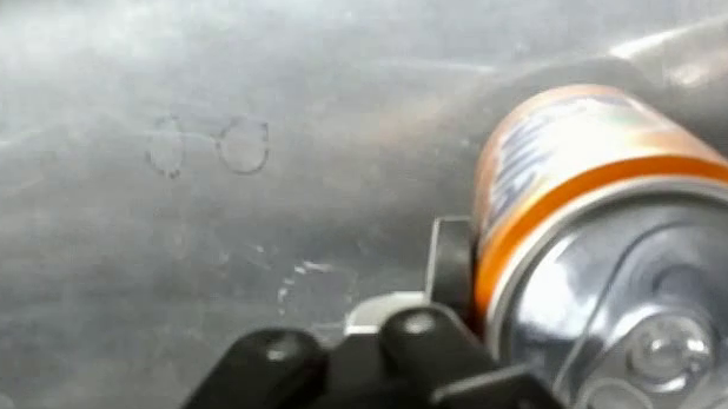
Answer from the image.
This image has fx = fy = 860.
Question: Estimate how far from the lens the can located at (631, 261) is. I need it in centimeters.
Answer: about 12.6 cm

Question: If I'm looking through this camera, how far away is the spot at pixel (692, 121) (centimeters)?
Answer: about 22.2 cm

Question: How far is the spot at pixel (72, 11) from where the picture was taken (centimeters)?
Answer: about 24.1 cm

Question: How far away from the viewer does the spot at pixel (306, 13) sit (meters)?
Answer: about 0.232 m

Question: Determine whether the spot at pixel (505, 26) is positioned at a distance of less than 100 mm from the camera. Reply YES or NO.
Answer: NO

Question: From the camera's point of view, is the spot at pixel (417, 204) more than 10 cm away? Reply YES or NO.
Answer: YES

